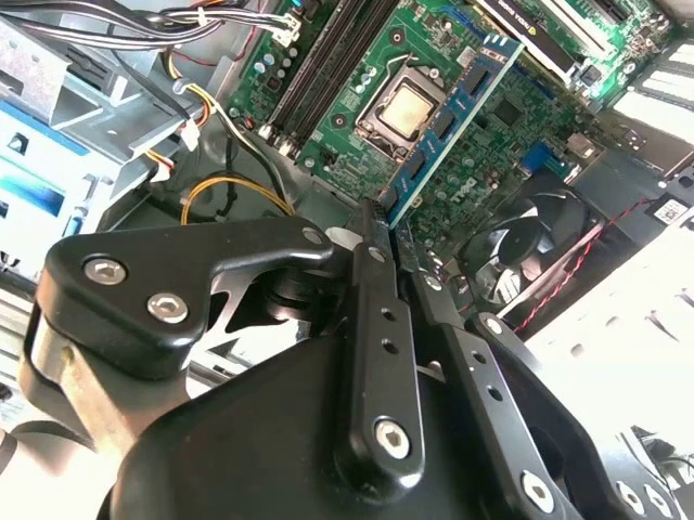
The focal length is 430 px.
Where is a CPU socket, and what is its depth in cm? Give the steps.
Position in the image: (396, 116)
Endpoints: (376, 146), (429, 67)
Apparent size = √((429 − 376)² + (146 − 67)²) = 95 px
True size ≈ 7.1 cm
Distance from the camera = focal length × true size / apparent size = 430 × 7.1 / 95 = 32.1 cm
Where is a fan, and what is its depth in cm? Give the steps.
Position in the image: (534, 230)
Endpoints: (471, 288), (573, 193)
Apparent size = √((573 − 471)² + (288 − 193)²) = 139 px
True size ≈ 9.3 cm
Distance from the camera = focal length × true size / apparent size = 430 × 9.3 / 139 = 28.8 cm
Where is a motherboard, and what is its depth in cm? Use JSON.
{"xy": [350, 98], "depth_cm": 33.5}
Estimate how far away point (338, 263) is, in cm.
12.1
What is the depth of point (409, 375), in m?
0.080
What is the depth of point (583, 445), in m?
0.087
